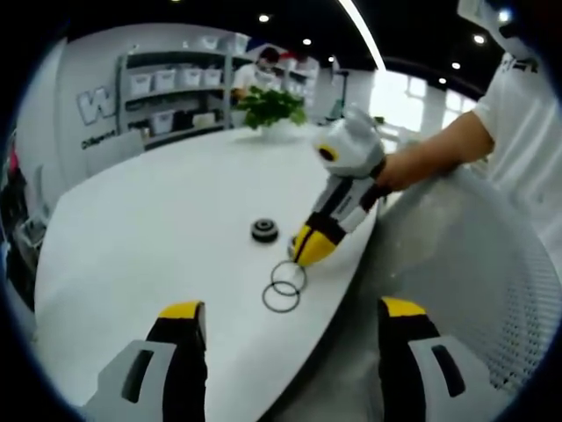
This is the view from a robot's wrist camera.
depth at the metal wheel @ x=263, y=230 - 281 millimetres.
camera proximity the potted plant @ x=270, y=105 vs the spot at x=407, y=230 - The spot at x=407, y=230.
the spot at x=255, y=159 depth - 636 millimetres.
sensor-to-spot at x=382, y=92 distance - 3670 millimetres.
